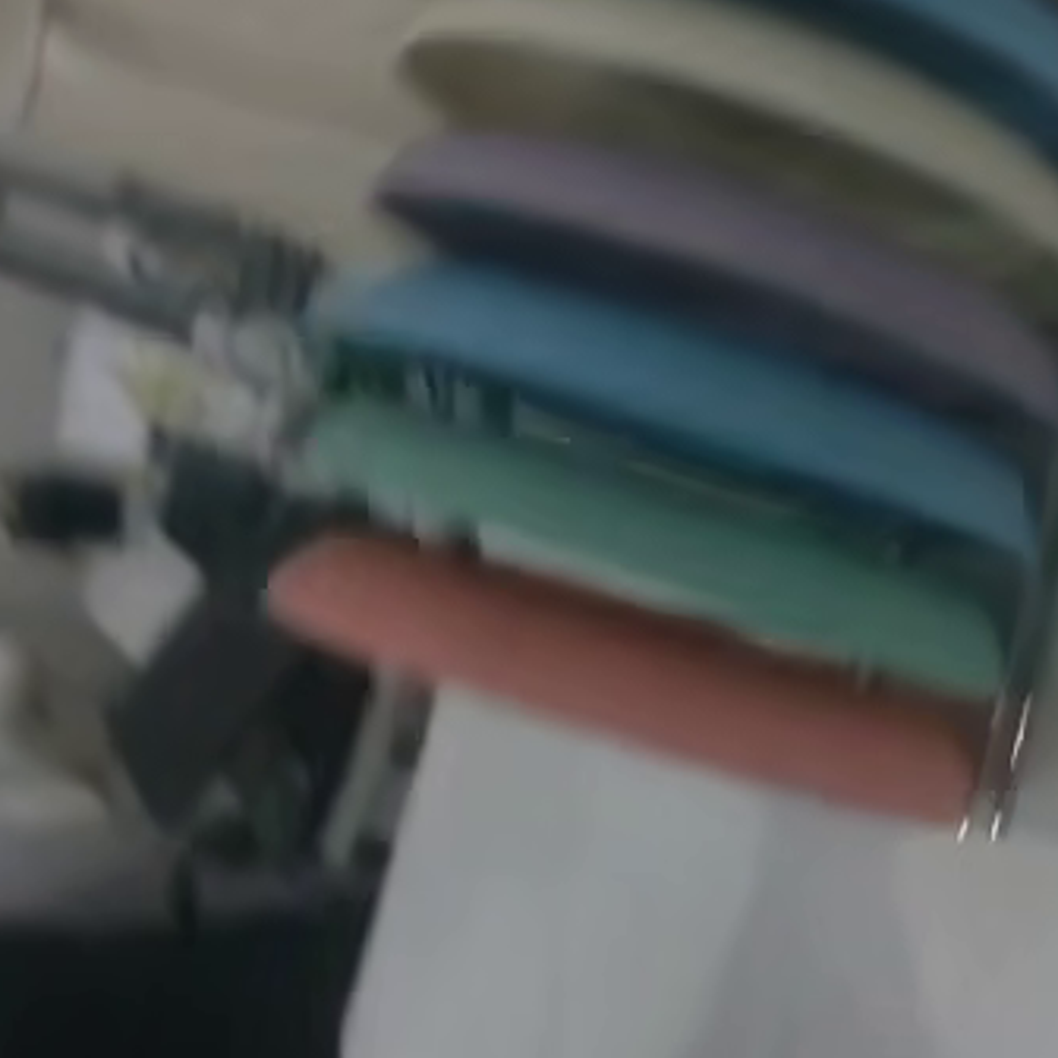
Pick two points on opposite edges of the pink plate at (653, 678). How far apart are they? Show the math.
Real span: about 18.5 cm
Edge pixels: (283, 570), (973, 779)
Span in the image = sqrt((973 - 283)^2 + (779 - 570)^2) = 721 px
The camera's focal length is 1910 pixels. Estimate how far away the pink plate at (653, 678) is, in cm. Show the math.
Distance from the camera = focal length * real span / span in the image = 1910 * 18.5 / 721 = 49.0 cm
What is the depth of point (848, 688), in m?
0.492
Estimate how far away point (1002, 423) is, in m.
0.472
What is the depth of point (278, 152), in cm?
56.6
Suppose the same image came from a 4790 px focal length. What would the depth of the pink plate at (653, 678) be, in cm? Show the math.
Distance from the camera = focal length * real span / span in the image = 4790 * 18.5 / 721 = 122.9 cm
